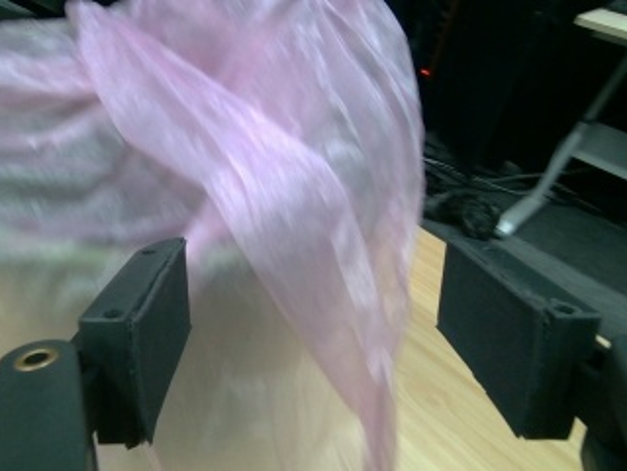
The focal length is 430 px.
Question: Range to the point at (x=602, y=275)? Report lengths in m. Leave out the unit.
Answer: 1.586

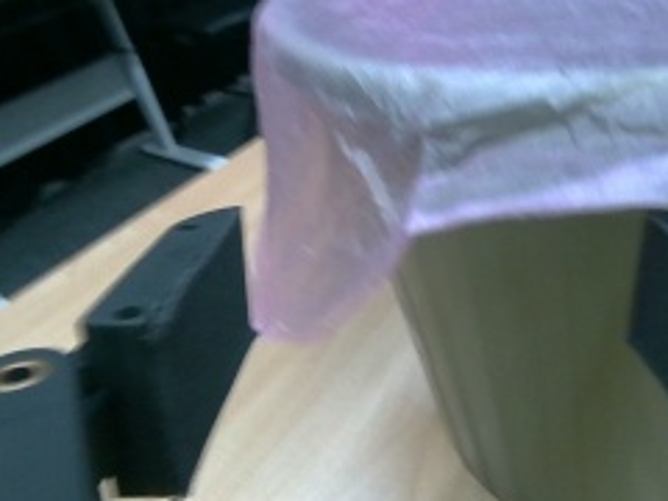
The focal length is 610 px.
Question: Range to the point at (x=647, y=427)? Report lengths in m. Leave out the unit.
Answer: 0.166

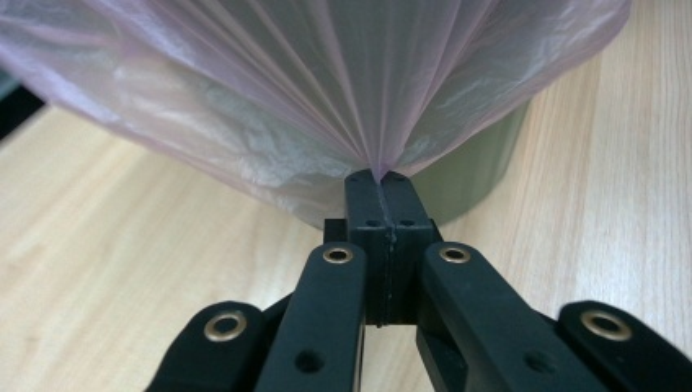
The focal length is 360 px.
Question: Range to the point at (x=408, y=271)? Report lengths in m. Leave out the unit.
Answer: 0.085

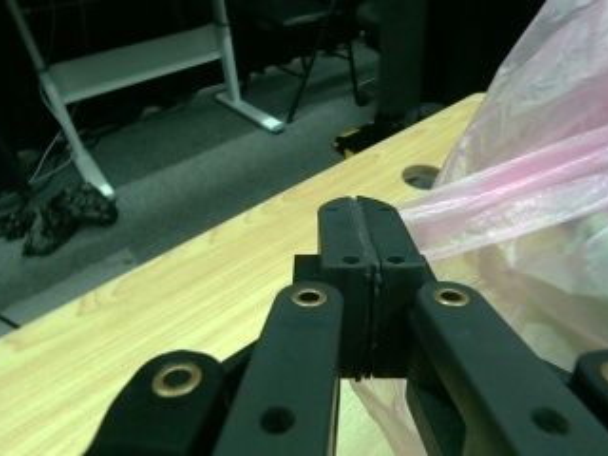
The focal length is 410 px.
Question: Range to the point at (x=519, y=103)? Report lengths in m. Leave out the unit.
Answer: 0.146

